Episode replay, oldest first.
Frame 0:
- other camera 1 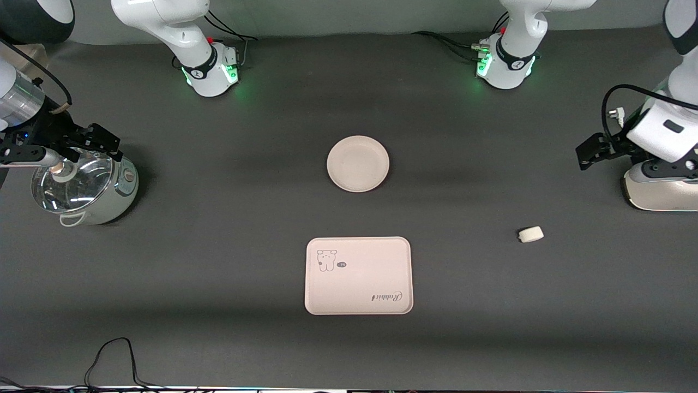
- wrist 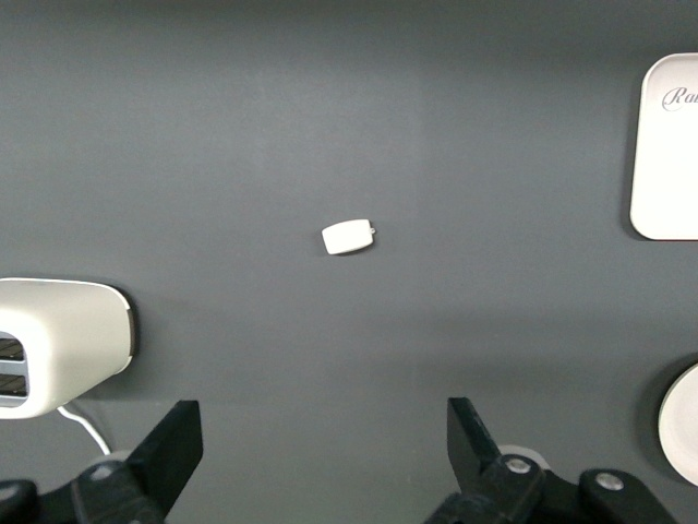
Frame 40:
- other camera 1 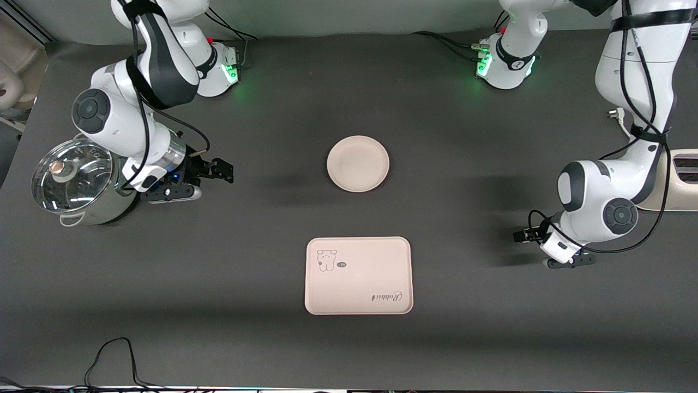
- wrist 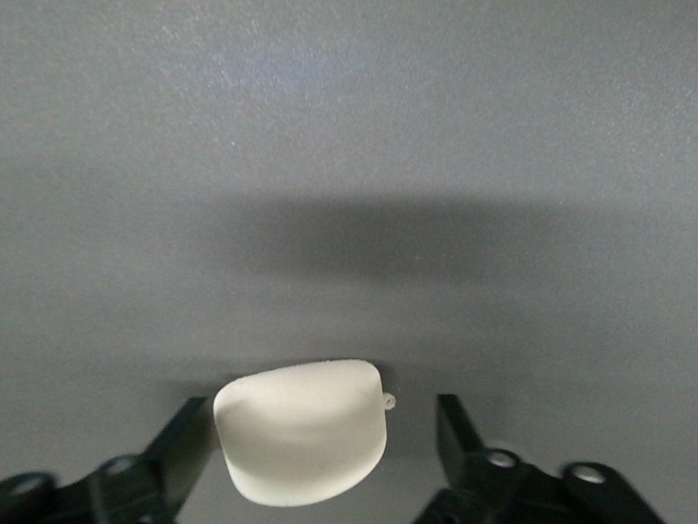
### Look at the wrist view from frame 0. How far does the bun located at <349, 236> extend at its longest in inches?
2.6 in

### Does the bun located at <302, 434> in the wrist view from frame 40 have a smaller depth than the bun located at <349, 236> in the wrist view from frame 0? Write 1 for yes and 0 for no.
1

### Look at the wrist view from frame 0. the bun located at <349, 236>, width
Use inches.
1.6 in

